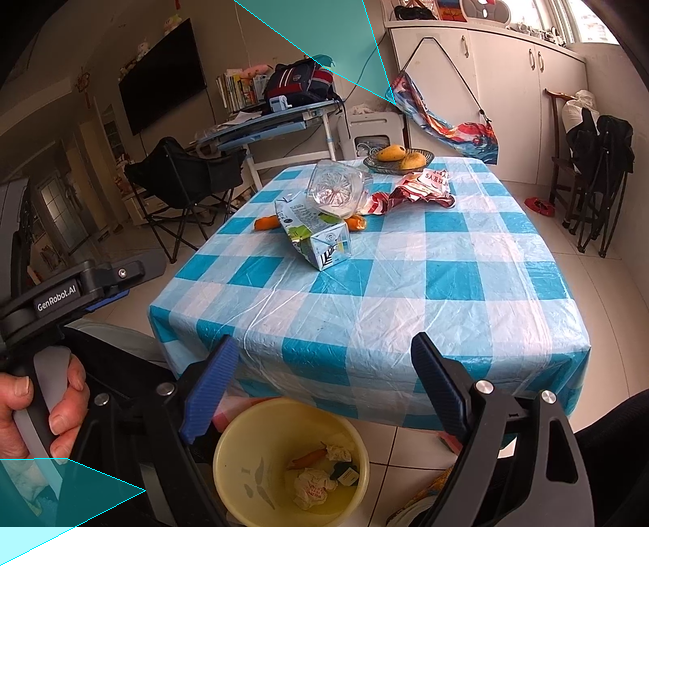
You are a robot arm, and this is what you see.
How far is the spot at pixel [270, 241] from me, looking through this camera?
It's roughly 33.4 centimetres from the lens.

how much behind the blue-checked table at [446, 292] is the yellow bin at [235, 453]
Roughly 9.4 centimetres.

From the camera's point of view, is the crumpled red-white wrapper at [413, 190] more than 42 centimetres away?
no

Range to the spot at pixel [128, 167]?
88.6 centimetres, roughly.

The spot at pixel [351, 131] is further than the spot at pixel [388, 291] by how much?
I'd say 96.5 centimetres.

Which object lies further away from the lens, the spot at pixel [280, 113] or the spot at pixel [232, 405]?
Looks like the spot at pixel [280, 113].

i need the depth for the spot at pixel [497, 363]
Estimated at 13.8 centimetres.

